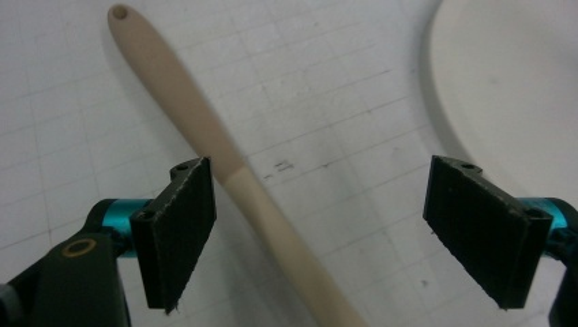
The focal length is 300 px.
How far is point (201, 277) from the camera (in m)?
0.13
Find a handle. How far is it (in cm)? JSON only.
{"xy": [205, 123], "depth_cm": 15.2}
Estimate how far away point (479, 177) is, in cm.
8.1
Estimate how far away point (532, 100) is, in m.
0.15
